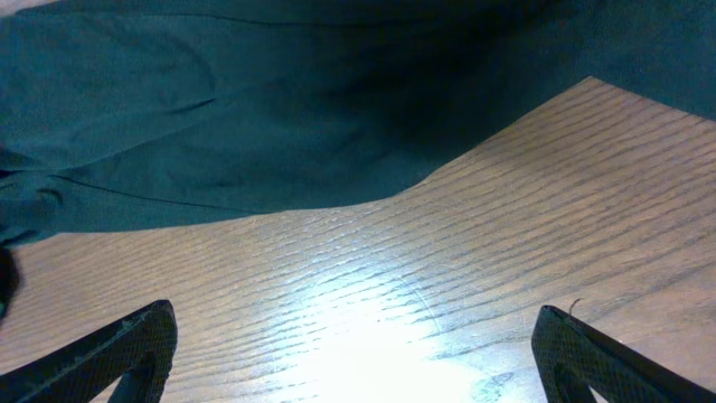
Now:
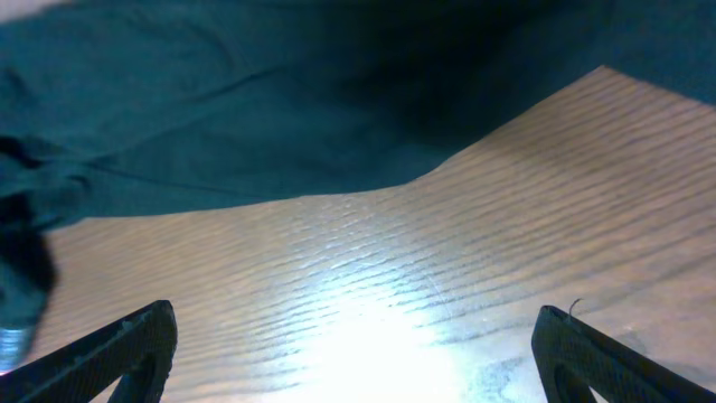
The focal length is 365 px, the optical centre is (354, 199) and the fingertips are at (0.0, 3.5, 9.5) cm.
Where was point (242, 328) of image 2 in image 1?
[226, 346]
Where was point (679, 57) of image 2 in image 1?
[666, 67]
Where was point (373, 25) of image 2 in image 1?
[357, 34]
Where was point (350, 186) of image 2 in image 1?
[336, 199]
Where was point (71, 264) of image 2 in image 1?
[43, 282]
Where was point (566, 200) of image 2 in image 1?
[556, 213]
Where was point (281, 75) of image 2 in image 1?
[265, 88]
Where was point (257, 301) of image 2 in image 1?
[242, 318]
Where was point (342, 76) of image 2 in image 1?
[327, 88]
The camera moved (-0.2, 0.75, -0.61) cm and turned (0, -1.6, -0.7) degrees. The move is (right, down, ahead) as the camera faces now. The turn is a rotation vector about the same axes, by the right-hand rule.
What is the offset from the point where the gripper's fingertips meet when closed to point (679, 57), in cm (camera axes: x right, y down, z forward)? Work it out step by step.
Match in image 1: (666, 67)
Lens distortion: small
With the camera's turn undone = (666, 67) rotated by (0, 1.6, 0.7) degrees = (686, 68)
Disparity in y = 68 - 57 = 11 px
Pixels from centre = 68 - 199 = -131 px
Depth = (focal length * move down - pixels from centre * move ahead) / disparity = (365 * 0.75 - (-131) * (-0.61)) / 11 = (273.75 - 79.91) / 11 = 193.84 / 11 = 17.6 cm
Right of the camera ≈ 15.9 cm
Down from the camera ≈ -6.9 cm
From the fingertips = (right, down, depth) - fingertips = (15.9, -6.9, 17.6) - (0.0, 3.5, 9.5) = (15.9, -10.4, 8.1) cm
Between the fingers? no
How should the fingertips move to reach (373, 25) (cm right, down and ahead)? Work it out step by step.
Match in image 1: (357, 34)
Lens distortion: small
With the camera's turn undone = (357, 34) rotated by (0, 1.6, 0.7) degrees = (369, 34)
Disparity in y = 34 - 25 = 9 px, too small to triangulate
Estimated depth ≈ 19.8 cm
Right of the camera ≈ 1.0 cm
Down from the camera ≈ -9.6 cm
From the fingertips = (right, down, depth) - fingertips = (1.0, -9.6, 19.8) - (0.0, 3.5, 9.5) = (1.0, -13.1, 10.3) cm
Between the fingers? no
